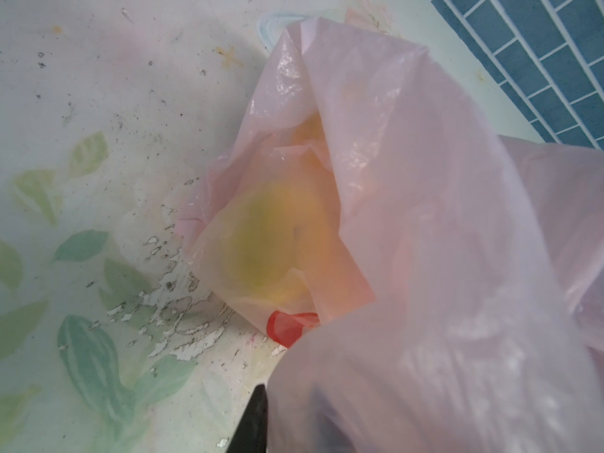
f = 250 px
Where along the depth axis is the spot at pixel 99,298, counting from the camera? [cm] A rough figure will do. 14 centimeters
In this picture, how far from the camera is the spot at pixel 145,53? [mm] 192 millimeters
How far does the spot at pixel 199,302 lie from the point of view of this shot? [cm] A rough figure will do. 17 centimeters
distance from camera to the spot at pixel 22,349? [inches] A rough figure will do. 5 inches
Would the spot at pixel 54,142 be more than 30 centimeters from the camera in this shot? No
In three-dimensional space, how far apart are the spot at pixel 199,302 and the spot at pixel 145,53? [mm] 176 millimeters
